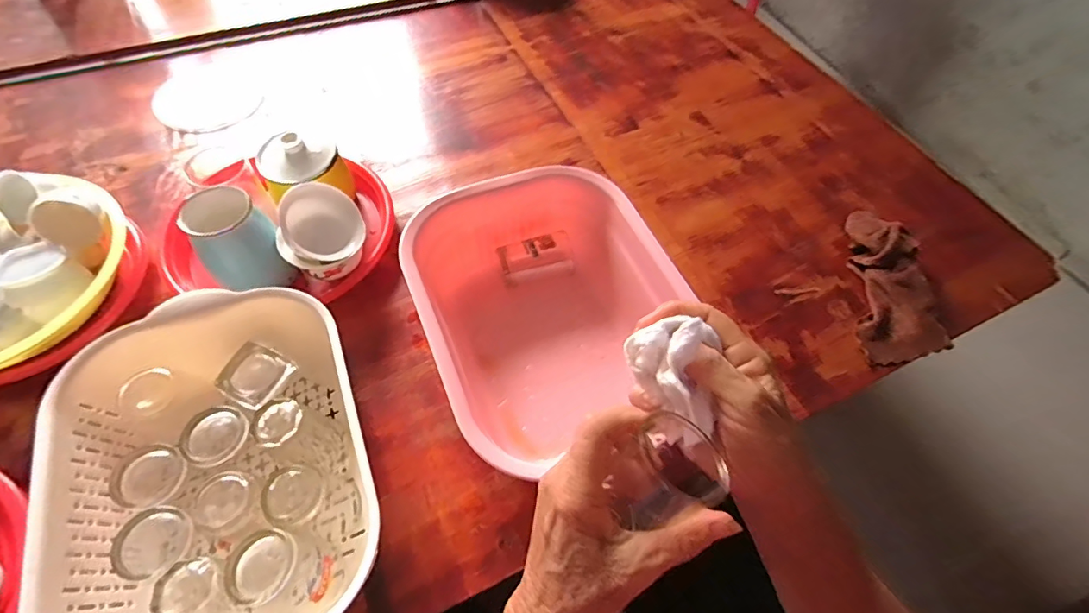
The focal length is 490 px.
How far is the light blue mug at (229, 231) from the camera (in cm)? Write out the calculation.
Edges: (204, 189), (266, 287)
Physical size ≈ 11.9 cm
Size in the image = sqrt((266 - 204)^2 + (287 - 189)^2) = 116 px
Depth = focal length * physical size / size in the image = 490 * 11.9 / 116 = 50.3 cm
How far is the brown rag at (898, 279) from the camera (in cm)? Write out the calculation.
Edges: (861, 210), (910, 361)
Physical size ≈ 19.0 cm
Size in the image = sqrt((910 - 861)^2 + (361 - 210)^2) = 159 px
Depth = focal length * physical size / size in the image = 490 * 19.0 / 159 = 58.6 cm
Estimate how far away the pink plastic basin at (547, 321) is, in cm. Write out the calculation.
Edges: (459, 188), (610, 406)
Physical size ≈ 26.7 cm
Size in the image = sqrt((610 - 459)^2 + (406 - 188)^2) = 265 px
Depth = focal length * physical size / size in the image = 490 * 26.7 / 265 = 49.4 cm
